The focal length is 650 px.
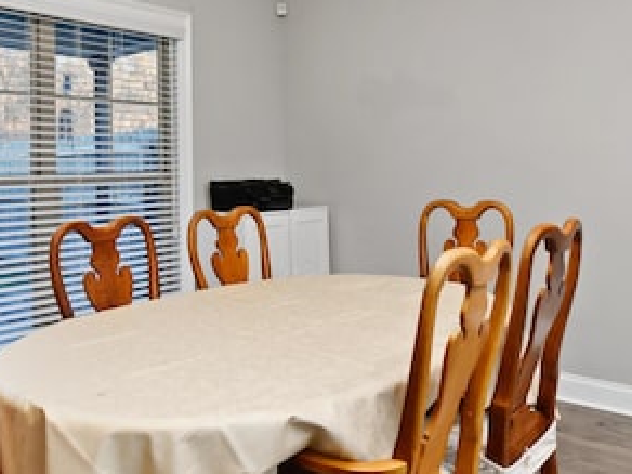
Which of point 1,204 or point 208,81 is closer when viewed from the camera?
point 1,204

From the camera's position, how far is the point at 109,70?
11.3ft

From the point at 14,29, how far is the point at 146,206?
1.21 meters

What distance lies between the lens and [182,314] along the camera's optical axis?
202 cm

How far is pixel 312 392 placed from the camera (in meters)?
1.38

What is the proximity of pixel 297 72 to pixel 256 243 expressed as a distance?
1.37 metres

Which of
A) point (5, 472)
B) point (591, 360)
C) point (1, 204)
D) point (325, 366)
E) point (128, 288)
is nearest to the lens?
point (5, 472)

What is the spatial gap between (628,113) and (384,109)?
138 centimetres

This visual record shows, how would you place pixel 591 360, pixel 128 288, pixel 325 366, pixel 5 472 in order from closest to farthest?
1. pixel 5 472
2. pixel 325 366
3. pixel 128 288
4. pixel 591 360

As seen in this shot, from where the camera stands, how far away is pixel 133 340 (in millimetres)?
1721

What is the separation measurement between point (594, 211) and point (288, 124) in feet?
6.76

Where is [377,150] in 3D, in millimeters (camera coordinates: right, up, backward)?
(377, 559, -4162)

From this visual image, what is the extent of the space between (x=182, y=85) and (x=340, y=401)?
2.87 metres

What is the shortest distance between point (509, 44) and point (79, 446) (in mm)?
3197

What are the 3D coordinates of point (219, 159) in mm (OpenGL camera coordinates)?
(-621, 501, -4071)

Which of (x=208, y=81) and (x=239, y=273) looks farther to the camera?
(x=208, y=81)

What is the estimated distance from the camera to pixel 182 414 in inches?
48.8

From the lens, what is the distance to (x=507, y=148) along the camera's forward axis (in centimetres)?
367

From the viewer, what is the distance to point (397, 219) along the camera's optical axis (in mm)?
4112

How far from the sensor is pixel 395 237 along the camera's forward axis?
13.5ft

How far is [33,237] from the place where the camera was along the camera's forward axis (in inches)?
123

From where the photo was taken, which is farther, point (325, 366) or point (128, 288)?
point (128, 288)

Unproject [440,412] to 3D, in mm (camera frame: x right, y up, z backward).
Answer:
(243, -346, -1376)
